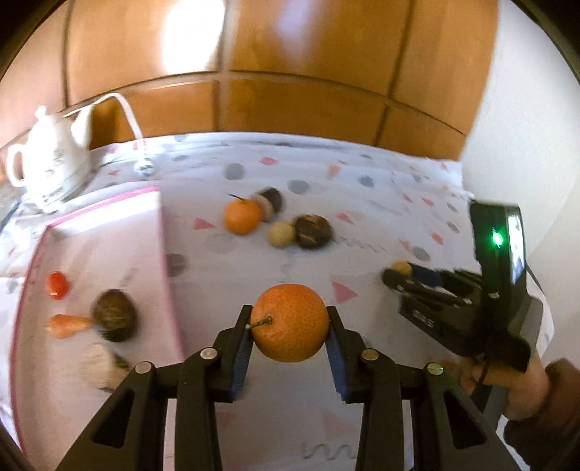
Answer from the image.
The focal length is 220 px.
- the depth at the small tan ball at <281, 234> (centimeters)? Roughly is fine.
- approximately 23 cm
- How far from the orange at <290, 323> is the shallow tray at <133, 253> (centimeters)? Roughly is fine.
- approximately 19 cm
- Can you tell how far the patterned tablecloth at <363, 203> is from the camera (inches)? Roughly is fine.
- approximately 13 in
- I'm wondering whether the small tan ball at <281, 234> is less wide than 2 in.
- yes
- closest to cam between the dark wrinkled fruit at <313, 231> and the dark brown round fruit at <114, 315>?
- the dark brown round fruit
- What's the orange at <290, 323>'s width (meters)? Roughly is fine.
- approximately 0.04 m
